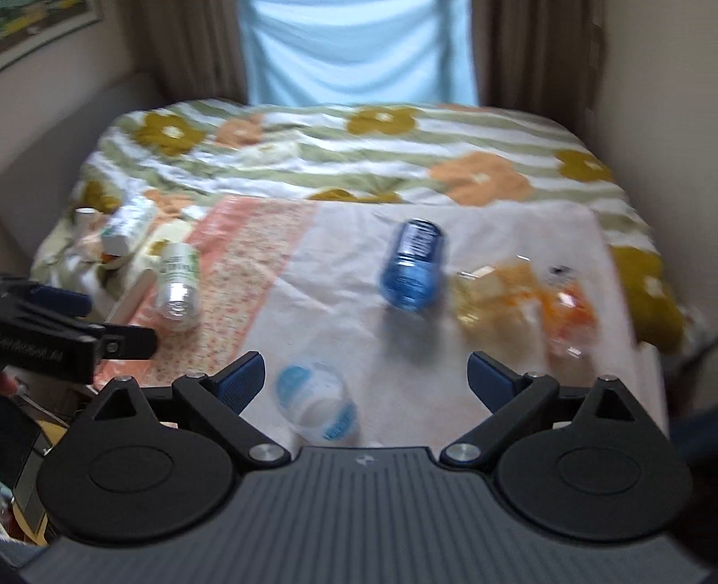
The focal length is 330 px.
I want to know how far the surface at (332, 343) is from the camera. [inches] 13.6 inches
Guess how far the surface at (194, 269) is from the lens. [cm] 38.4 centimeters
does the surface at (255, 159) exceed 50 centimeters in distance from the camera yes
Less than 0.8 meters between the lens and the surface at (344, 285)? yes
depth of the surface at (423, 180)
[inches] 33.4 inches
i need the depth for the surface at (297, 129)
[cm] 110.4 centimeters
